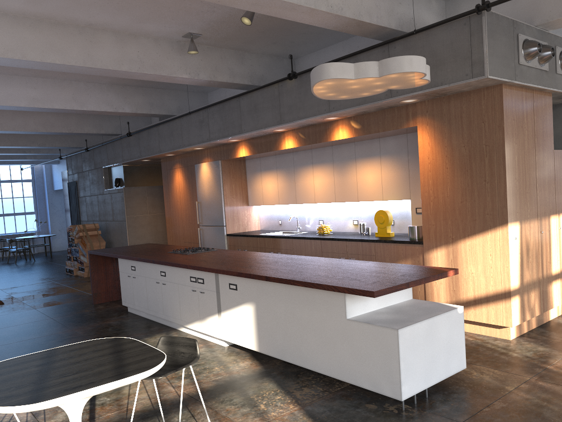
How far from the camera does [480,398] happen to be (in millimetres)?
3850

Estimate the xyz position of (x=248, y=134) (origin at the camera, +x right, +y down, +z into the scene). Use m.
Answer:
(-0.52, -1.22, 8.02)

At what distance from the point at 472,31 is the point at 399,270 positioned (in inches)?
94.8

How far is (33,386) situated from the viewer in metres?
2.25

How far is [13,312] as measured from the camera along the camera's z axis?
8.74 meters

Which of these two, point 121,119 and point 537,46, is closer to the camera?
point 537,46

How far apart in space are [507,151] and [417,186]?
164cm

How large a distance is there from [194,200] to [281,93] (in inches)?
157

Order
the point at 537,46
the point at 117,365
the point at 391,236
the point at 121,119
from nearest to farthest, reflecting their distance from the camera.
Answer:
the point at 117,365, the point at 537,46, the point at 391,236, the point at 121,119

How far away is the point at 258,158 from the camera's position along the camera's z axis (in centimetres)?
938

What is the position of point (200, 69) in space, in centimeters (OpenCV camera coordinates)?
(-117, -205, 728)

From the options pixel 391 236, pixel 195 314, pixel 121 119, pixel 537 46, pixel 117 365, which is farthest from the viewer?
pixel 121 119

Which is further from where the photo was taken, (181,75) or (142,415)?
(181,75)

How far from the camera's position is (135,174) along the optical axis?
12.4m

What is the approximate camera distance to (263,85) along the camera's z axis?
723cm

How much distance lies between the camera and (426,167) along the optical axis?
582 cm

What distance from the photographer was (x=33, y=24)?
234 inches

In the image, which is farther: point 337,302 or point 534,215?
point 534,215

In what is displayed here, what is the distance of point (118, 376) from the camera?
90.4 inches

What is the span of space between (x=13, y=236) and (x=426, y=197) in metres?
18.7

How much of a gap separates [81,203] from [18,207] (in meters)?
7.49

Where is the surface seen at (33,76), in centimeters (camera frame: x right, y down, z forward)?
(-416, -225, 855)

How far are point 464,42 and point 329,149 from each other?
330cm
